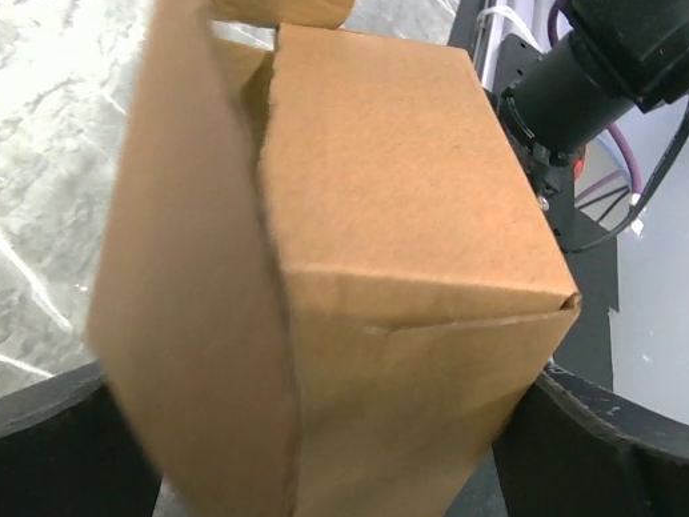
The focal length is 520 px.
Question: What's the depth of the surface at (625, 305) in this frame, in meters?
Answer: 0.323 m.

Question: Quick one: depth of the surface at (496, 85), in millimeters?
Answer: 375 mm.

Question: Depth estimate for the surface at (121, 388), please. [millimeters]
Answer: 100 mm.

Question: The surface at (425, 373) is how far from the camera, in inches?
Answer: 3.6 in.

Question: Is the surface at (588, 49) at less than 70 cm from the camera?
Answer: Yes.

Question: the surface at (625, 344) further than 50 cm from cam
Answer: No.

